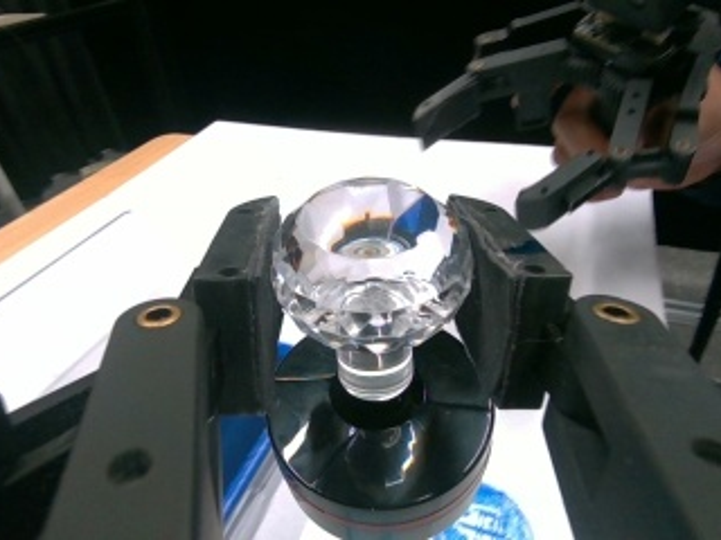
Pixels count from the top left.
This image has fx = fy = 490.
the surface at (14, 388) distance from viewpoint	0.22 m
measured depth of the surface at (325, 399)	0.11 m
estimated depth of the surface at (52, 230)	0.43 m
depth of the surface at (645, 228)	0.39 m
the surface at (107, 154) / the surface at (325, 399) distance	2.53 m
